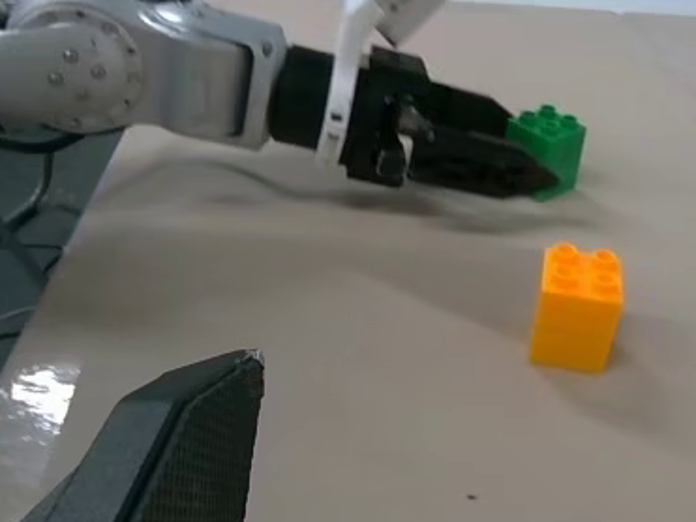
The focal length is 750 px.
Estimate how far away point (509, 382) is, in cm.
28.5
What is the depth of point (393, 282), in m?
0.331
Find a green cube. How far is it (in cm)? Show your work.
Location: (550, 134)
Opposite edges: (536, 110), (571, 187)
Apparent size = √((571 - 536)² + (187 - 110)²) = 85 px
Real size ≈ 4.7 cm
Distance from the camera = focal length × real size / apparent size = 750 × 4.7 / 85 = 41.5 cm
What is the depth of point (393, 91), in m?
0.350
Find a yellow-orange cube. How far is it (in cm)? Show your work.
Location: (580, 303)
Opposite edges: (569, 369), (588, 252)
Apparent size = √((588 - 569)² + (369 - 252)²) = 119 px
Real size ≈ 4.6 cm
Distance from the camera = focal length × real size / apparent size = 750 × 4.6 / 119 = 29.0 cm
